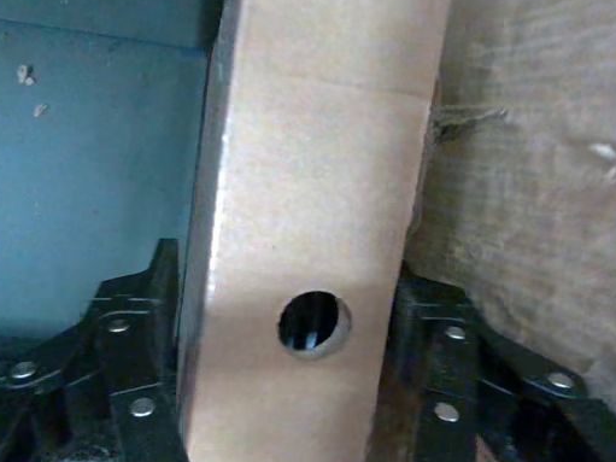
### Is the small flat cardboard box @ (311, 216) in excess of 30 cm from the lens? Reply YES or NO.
NO.

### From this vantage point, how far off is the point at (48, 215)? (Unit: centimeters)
Roughly 26.8 cm.

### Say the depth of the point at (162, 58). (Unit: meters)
Roughly 0.265 m.

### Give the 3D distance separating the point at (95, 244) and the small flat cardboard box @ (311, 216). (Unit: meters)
Roughly 0.194 m.

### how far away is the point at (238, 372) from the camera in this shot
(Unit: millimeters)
Roughly 126 mm.

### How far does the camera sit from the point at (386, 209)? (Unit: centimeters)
Roughly 12.8 cm.

